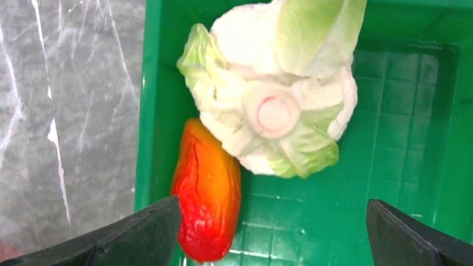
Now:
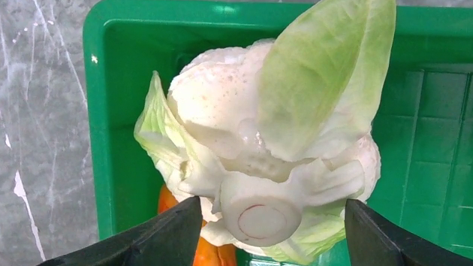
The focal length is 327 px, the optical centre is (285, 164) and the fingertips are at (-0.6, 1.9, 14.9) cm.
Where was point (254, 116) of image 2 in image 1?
[272, 43]
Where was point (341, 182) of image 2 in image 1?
[329, 96]
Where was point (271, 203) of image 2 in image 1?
[281, 95]
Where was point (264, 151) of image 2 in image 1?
[278, 69]
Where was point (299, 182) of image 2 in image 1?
[304, 90]
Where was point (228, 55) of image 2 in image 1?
[256, 5]
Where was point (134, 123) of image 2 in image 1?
[176, 62]
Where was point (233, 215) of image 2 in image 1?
[253, 107]
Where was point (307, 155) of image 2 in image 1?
[307, 73]
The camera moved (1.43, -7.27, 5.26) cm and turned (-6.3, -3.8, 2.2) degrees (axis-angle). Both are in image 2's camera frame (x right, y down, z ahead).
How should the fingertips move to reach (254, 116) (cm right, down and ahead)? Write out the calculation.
Match in image 1: (272, 43)
Lens distortion: small
Without the rotation = (272, 43) rotated by (6.3, 3.8, -2.2) degrees = (288, 1)
Shift in y = 1 - 116 = -115 px
Pixels from centre = 1 - 164 = -163 px
Depth = (focal length * move down - pixels from centre * move ahead) / shift = (327 * (-7.27) - (-163) * 5.26) / (-115) = (-2377.29 - (-857.38)) / (-115) = -1519.91 / (-115) = 13.2 cm
Right of the camera = (x - centre x) * depth / focal length = (254 - 285) * 13.2 / 327 = -1.3 cm
Down from the camera = (y - centre y) * depth / focal length = (116 - 164) * 13.2 / 327 = -1.9 cm
From the fingertips = (right, down, depth) - fingertips = (-1.3, -1.9, 13.2) - (-0.6, 1.9, 14.9) = (-0.7, -3.8, -1.7) cm
Between the fingers? no
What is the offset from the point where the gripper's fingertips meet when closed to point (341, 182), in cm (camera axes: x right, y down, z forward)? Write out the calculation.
Match in image 1: (329, 96)
Lens distortion: small
Without the rotation = (329, 96) rotated by (6.3, 3.8, -2.2) degrees = (350, 54)
Shift in y = 54 - 182 = -128 px
Pixels from centre = 54 - 164 = -110 px
Depth = (focal length * move down - pixels from centre * move ahead) / shift = (327 * (-7.27) - (-110) * 5.26) / (-128) = (-2377.29 - (-578.6)) / (-128) = -1798.69 / (-128) = 14.1 cm
Right of the camera = (x - centre x) * depth / focal length = (341 - 285) * 14.1 / 327 = 2.4 cm
Down from the camera = (y - centre y) * depth / focal length = (182 - 164) * 14.1 / 327 = 0.8 cm
From the fingertips = (right, down, depth) - fingertips = (2.4, 0.8, 14.1) - (-0.6, 1.9, 14.9) = (3.0, -1.1, -0.8) cm
Between the fingers? maybe
